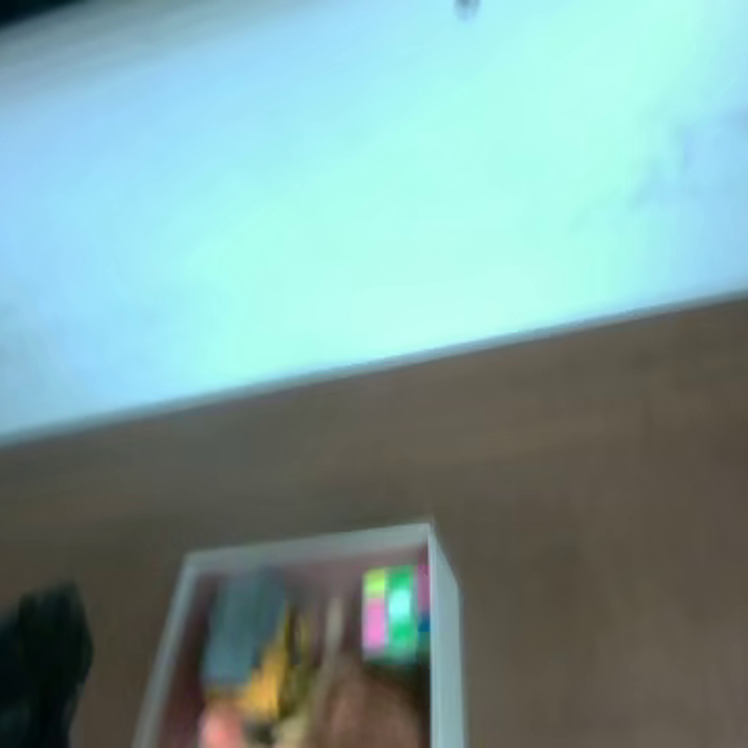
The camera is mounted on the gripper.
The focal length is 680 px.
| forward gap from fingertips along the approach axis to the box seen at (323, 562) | 12.8 in. |
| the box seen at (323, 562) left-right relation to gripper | Left. |
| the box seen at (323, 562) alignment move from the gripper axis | Left: 2.7 in, down: 10.5 in. |
